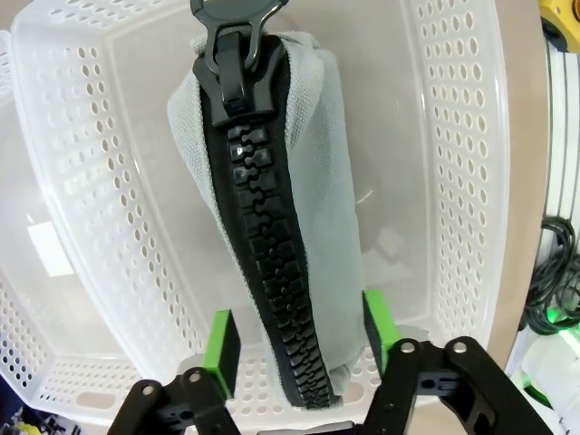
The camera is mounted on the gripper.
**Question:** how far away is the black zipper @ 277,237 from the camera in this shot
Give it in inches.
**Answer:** 4.3 in

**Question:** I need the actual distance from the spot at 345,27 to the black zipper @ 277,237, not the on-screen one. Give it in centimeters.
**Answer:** 13.3 cm

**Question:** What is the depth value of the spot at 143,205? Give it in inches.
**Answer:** 8.0 in

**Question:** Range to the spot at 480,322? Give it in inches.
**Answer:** 6.6 in

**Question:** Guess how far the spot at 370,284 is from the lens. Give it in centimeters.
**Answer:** 23.5 cm

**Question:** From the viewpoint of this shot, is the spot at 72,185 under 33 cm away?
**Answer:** yes

